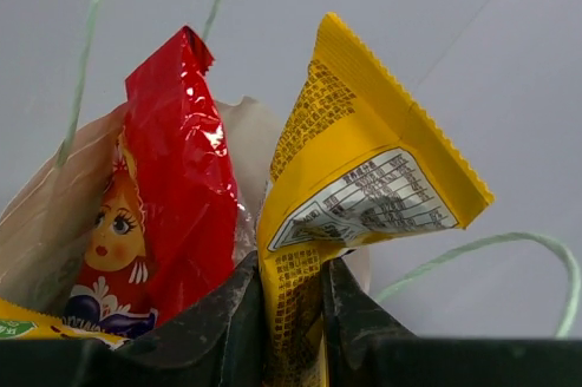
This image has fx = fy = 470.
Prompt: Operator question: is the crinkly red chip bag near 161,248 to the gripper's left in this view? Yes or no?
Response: yes

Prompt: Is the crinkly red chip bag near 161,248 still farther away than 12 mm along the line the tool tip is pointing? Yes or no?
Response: yes

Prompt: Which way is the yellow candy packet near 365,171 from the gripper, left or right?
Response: right

